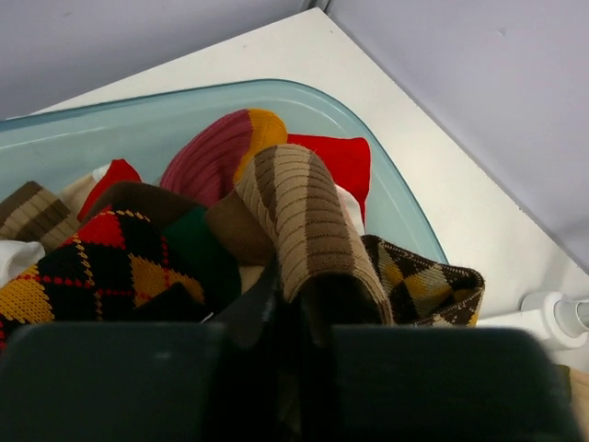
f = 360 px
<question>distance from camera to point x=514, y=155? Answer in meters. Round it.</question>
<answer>0.44 m</answer>
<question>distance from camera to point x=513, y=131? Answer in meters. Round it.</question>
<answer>0.43 m</answer>
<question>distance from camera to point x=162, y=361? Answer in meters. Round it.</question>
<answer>0.03 m</answer>
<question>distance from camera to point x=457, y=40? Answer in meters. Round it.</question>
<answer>0.41 m</answer>
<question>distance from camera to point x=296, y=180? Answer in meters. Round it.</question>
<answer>0.12 m</answer>
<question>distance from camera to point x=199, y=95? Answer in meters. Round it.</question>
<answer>0.23 m</answer>
